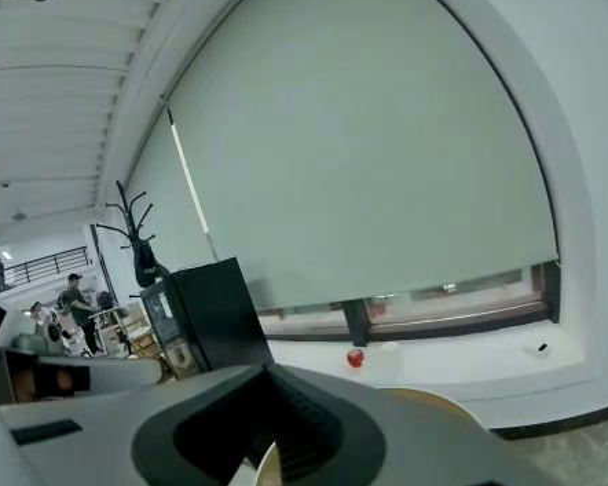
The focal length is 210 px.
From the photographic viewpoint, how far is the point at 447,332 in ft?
2.64

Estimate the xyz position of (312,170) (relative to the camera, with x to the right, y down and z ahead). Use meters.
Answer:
(0.043, -0.320, 0.908)

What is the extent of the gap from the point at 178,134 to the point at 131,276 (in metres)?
2.12

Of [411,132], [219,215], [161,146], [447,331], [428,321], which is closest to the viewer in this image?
[411,132]

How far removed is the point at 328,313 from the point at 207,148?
1.35m

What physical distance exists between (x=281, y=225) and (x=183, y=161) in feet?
3.34

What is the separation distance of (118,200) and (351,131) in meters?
3.21

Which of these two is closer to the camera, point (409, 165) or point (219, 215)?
point (409, 165)

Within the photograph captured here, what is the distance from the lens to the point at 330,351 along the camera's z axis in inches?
40.66

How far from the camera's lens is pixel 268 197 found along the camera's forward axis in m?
1.05

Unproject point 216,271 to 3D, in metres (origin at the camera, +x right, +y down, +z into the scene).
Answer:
(-0.384, 0.124, 0.861)

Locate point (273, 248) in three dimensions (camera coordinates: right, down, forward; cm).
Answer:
(-16.4, 2.8, 110.2)

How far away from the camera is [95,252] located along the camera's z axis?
349.5 centimetres

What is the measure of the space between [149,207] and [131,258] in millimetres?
1766

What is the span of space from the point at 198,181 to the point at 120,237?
203.6cm

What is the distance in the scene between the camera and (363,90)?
2.401ft

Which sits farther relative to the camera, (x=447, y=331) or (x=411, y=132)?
(x=447, y=331)

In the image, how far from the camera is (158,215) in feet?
5.82

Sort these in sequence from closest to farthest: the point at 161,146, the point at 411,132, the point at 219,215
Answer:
the point at 411,132 < the point at 219,215 < the point at 161,146

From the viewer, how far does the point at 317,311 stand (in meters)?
1.40

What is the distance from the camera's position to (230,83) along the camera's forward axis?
3.402ft

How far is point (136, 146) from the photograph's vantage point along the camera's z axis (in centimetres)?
177.1

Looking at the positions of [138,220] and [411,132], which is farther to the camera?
[138,220]
